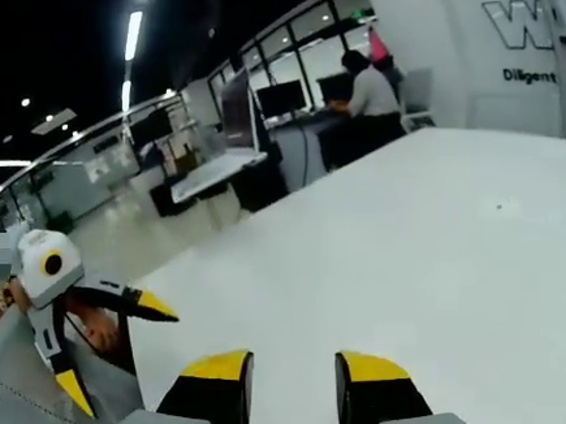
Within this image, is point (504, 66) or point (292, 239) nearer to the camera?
point (292, 239)

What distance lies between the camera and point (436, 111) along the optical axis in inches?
72.26

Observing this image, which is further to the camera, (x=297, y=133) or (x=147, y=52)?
(x=147, y=52)

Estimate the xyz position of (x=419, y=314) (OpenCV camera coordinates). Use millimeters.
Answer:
(148, 111, 258)

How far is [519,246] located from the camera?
273 millimetres

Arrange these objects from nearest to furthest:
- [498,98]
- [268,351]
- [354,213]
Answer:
[268,351] < [354,213] < [498,98]

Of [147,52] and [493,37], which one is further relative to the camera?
[147,52]

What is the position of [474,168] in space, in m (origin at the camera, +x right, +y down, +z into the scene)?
(0.452, -0.107, 0.533)

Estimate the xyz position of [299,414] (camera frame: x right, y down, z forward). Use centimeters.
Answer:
(1.3, 18.0, 19.7)

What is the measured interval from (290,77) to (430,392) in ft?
14.99

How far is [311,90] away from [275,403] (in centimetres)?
426.3

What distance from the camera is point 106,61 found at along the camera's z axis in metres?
2.84

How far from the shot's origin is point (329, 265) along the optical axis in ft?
1.29

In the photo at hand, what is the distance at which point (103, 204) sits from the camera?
4.54 metres

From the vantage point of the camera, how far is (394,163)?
713 mm

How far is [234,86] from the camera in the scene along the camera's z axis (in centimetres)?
73.8

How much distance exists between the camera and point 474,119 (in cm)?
91.7

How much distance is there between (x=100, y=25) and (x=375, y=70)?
287.8 cm

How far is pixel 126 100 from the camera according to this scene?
4.41 m

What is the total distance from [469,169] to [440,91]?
174.9 centimetres

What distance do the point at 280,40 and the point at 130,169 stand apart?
3.67 meters

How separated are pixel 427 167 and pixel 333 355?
551 millimetres

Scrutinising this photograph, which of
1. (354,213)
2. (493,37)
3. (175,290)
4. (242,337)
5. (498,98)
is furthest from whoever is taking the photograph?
(493,37)
